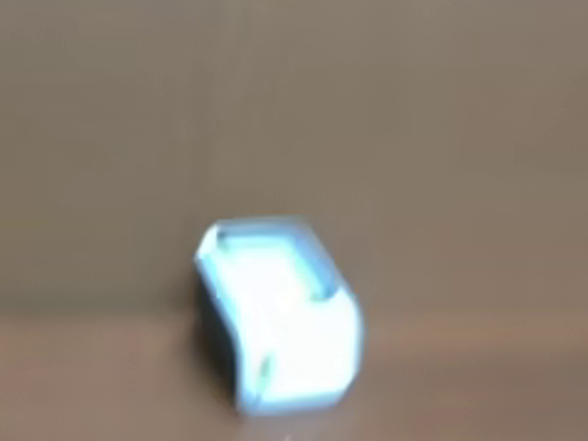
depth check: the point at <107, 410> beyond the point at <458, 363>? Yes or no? No
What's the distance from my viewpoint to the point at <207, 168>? 64.8 centimetres
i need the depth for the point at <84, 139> 60.8 centimetres
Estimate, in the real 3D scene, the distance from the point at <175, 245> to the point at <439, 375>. 23.0 centimetres
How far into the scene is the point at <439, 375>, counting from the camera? 63.2 centimetres
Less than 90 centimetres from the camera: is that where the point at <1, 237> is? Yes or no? Yes
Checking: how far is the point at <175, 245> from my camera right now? 66.2 centimetres
